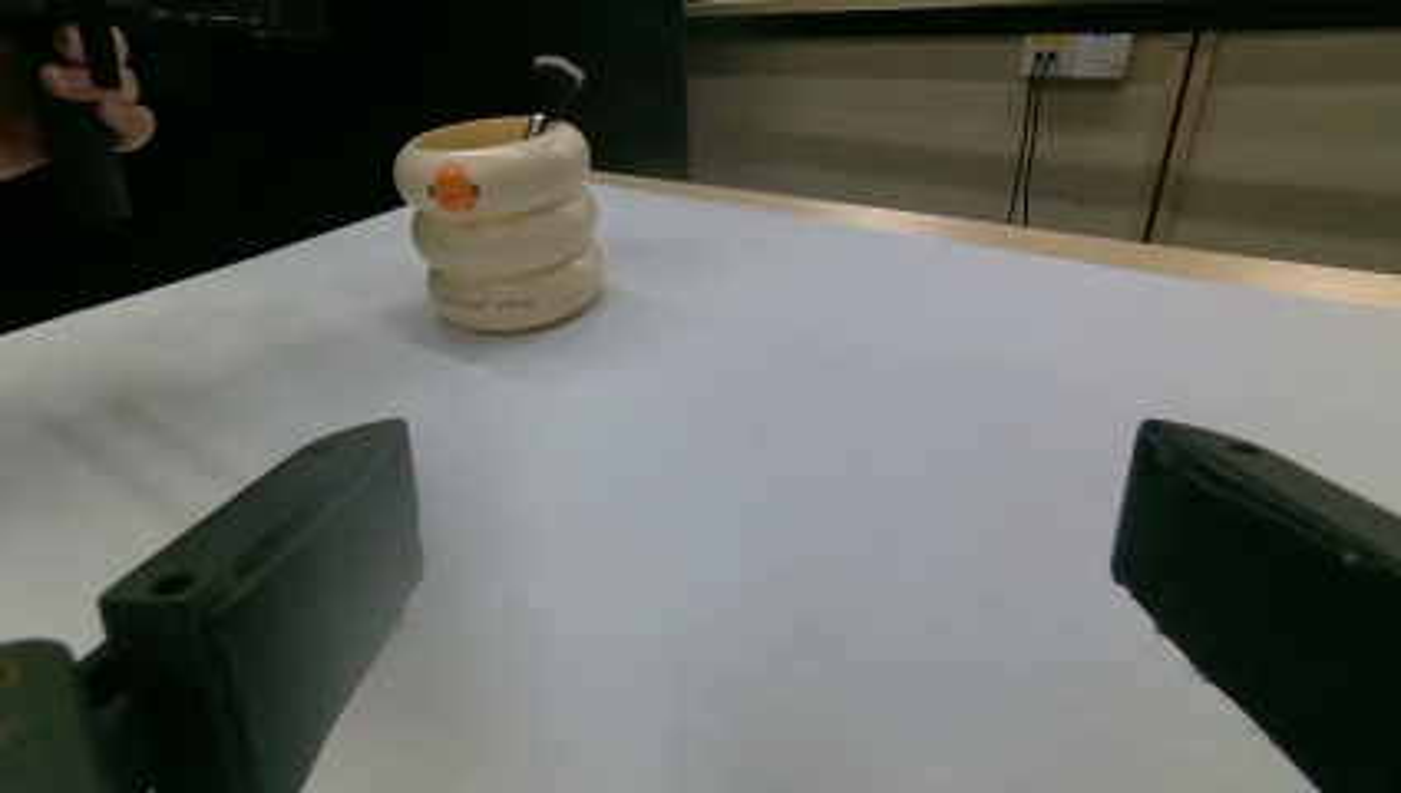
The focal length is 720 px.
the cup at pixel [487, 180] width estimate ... 3.7 inches.
